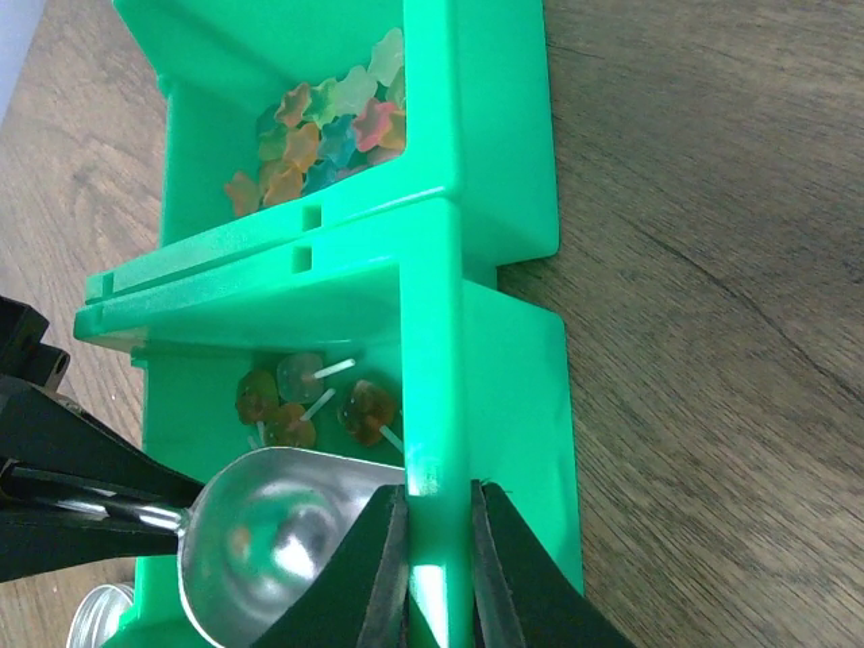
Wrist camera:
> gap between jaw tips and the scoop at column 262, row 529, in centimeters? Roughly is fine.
9
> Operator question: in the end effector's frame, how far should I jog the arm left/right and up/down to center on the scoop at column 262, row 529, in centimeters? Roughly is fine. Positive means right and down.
-5, 5
